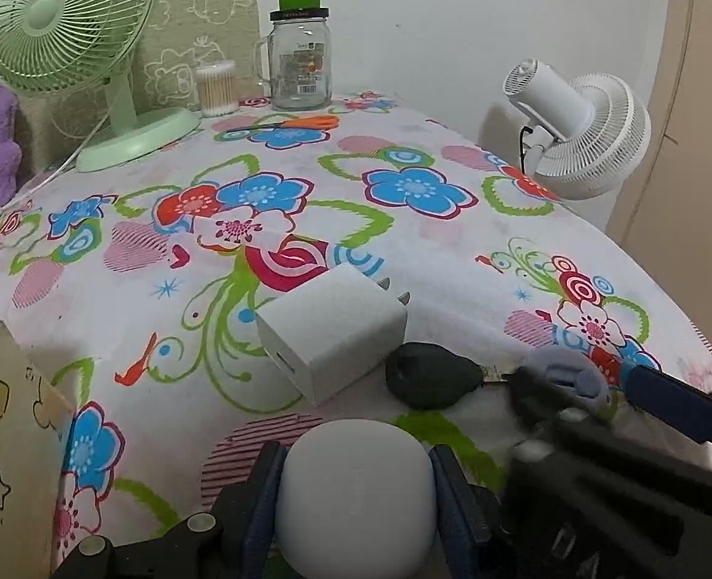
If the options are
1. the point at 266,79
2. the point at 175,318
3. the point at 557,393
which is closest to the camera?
the point at 557,393

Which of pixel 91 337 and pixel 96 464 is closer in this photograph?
pixel 96 464

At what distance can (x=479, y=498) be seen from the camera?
0.253ft

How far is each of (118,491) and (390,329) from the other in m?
0.120

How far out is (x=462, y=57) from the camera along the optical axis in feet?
1.987

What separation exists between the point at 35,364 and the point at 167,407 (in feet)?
0.314

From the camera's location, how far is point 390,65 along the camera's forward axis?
1.904ft

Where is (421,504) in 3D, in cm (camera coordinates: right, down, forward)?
(1.8, 5.7, 8.8)

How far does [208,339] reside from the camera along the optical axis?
0.159 metres

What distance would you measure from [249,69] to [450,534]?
616 millimetres

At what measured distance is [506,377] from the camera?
0.144 meters

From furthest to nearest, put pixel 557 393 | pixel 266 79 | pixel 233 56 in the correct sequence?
pixel 266 79
pixel 233 56
pixel 557 393

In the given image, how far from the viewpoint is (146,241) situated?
221mm

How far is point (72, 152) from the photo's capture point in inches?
17.26

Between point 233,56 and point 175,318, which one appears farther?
point 233,56

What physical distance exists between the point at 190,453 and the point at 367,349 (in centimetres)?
7.6

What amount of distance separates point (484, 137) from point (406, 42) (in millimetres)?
279

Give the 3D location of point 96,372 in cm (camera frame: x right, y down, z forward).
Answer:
(-12.1, 3.3, 14.3)

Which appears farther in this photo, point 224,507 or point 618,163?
point 618,163

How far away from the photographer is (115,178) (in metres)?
0.319

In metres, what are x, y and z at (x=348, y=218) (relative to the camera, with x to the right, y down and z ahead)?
(-0.004, -0.044, 0.233)

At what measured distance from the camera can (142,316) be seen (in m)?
0.170

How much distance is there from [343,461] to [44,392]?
12.0 cm
